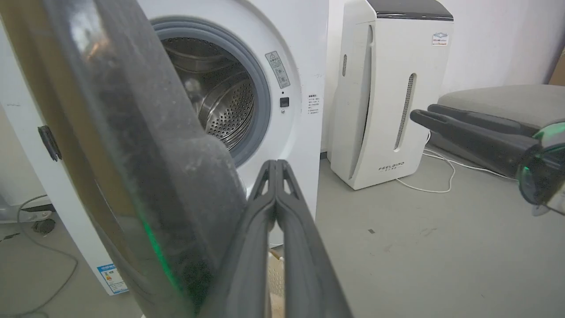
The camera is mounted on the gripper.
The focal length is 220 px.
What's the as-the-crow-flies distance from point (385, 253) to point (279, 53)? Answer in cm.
Around 67.7 centimeters.
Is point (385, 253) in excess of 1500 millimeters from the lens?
nope
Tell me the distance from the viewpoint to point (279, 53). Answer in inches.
Approximately 18.0 inches.
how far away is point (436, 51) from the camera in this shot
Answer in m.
Estimated at 0.752 meters.
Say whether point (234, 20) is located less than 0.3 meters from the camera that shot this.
nope
